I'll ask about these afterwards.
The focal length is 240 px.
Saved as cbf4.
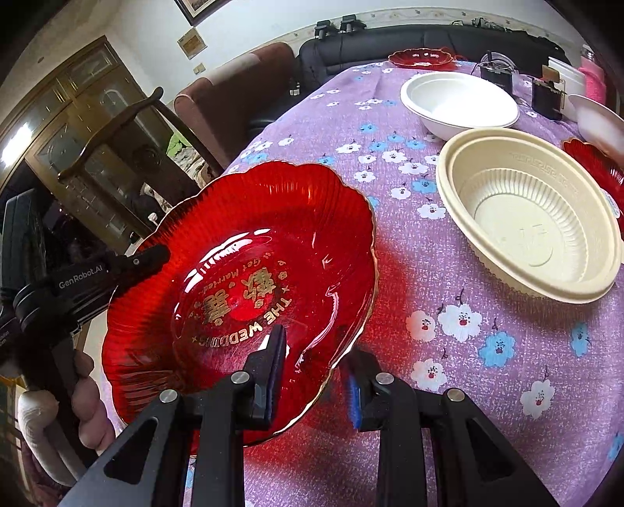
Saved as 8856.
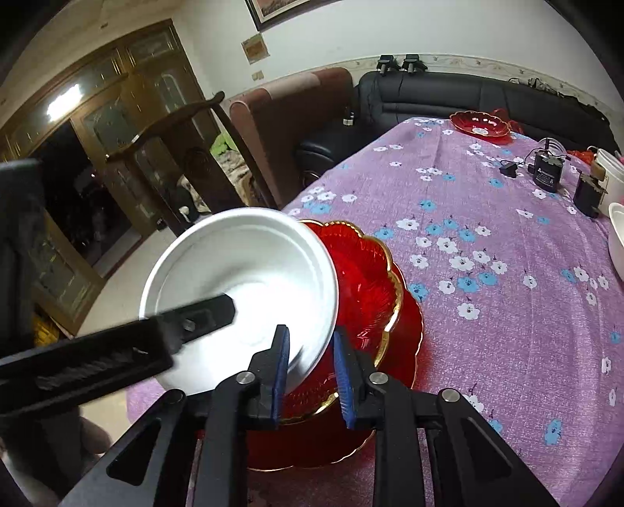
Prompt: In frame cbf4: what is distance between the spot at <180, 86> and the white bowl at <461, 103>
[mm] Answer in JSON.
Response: {"estimate_mm": 2979}

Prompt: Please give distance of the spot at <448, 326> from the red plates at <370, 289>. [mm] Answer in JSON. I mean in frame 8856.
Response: {"estimate_mm": 94}

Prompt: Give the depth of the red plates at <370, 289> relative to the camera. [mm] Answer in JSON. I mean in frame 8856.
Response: {"estimate_mm": 149}

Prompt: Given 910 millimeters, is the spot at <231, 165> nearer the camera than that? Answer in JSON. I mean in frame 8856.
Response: {"estimate": false}

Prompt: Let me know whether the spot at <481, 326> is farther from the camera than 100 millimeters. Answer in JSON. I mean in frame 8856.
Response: {"estimate": true}

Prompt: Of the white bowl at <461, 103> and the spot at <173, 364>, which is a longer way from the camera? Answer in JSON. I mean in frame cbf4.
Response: {"estimate": "white bowl at <461, 103>"}

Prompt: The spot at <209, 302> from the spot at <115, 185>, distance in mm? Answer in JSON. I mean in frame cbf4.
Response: {"estimate_mm": 3082}

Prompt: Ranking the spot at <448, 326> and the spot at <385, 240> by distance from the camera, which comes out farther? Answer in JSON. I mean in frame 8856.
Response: {"estimate": "spot at <385, 240>"}

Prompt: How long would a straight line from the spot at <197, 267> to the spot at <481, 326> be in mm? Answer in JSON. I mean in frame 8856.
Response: {"estimate_mm": 241}

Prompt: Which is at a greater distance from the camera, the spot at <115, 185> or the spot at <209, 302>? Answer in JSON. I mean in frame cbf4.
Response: {"estimate": "spot at <115, 185>"}

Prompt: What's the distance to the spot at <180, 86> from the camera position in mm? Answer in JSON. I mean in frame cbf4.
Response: {"estimate_mm": 1832}

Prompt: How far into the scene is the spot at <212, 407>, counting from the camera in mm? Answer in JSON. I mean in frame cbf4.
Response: {"estimate_mm": 61}

